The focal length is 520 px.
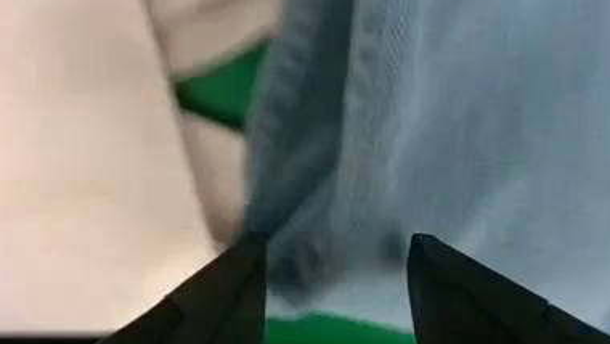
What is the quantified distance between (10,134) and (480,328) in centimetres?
15.1

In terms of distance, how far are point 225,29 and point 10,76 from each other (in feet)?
0.222

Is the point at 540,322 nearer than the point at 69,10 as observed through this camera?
Yes

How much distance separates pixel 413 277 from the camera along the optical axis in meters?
0.098

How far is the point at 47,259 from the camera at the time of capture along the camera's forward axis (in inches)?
7.45

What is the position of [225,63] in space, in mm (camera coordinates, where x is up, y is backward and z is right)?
(36, -173, -27)

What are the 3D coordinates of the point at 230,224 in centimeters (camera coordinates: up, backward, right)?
(-2.0, -19.8, -2.9)

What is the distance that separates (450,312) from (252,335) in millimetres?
32

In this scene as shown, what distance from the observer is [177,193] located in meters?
0.184

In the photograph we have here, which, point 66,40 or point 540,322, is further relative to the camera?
point 66,40

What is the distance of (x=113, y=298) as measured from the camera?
0.668 ft

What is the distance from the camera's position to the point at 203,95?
178 mm

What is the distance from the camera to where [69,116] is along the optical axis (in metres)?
0.161

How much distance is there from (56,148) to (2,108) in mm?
20

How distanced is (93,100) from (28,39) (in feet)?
0.084

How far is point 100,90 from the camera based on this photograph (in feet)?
0.521

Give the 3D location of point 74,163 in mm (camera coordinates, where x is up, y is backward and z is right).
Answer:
(3, -169, -77)

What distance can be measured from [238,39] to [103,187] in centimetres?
6.9

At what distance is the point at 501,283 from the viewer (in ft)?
0.264

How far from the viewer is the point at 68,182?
6.80 inches
